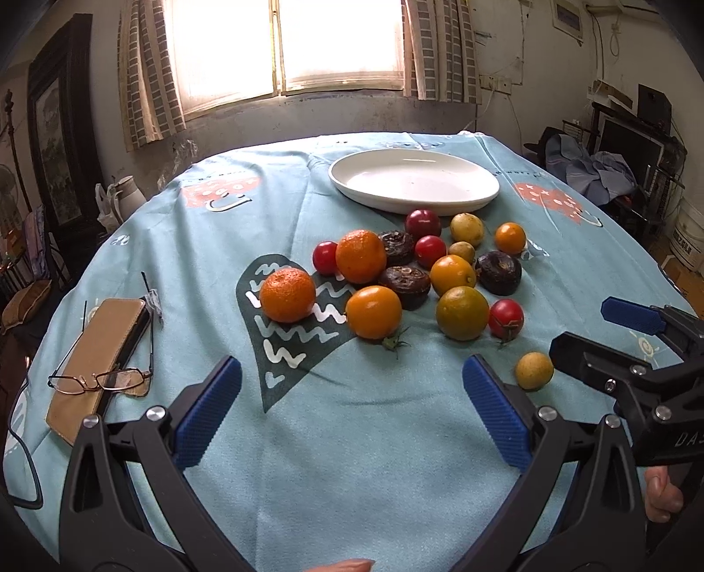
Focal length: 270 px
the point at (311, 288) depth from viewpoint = 204 mm
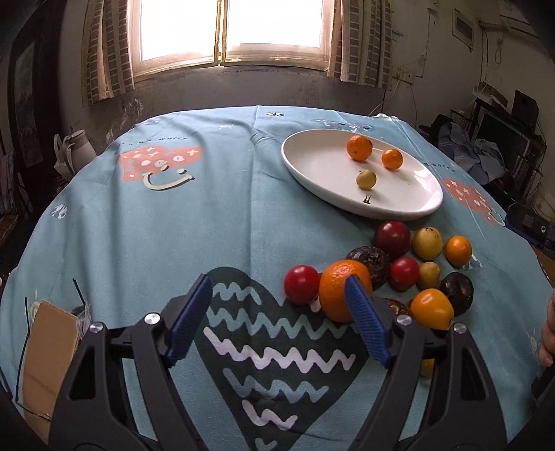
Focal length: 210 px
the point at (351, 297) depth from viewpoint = 104 mm
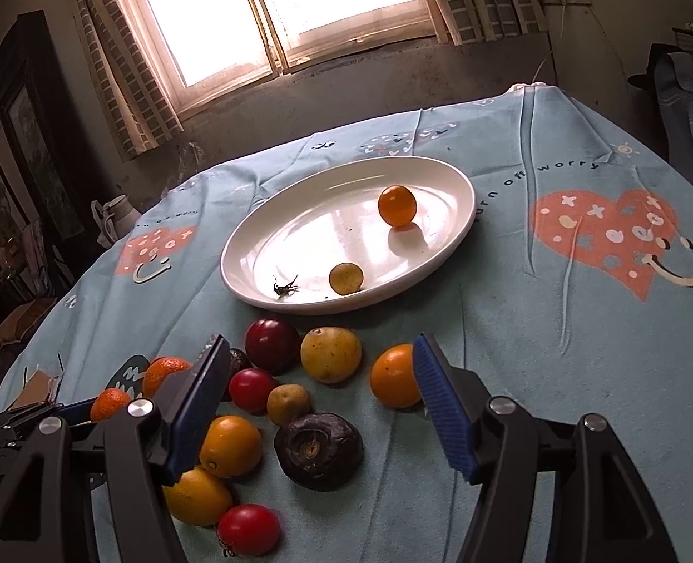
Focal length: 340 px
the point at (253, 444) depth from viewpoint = 180 mm
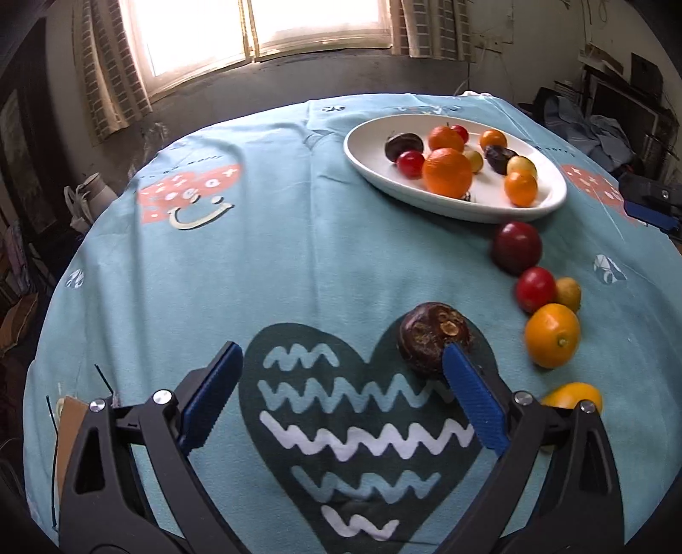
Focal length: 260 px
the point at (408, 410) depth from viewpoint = 118 mm
